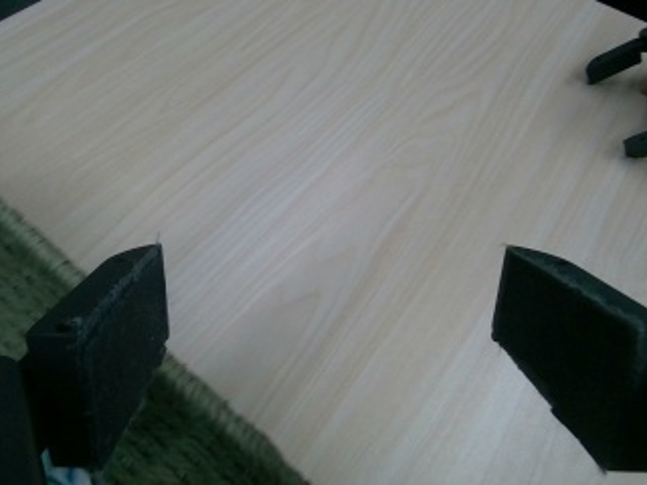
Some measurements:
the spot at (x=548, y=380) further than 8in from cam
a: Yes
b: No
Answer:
b
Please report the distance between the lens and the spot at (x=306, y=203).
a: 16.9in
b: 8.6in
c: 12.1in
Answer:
c
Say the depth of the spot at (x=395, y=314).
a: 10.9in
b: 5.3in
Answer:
a
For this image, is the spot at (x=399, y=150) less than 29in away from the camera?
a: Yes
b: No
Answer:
a
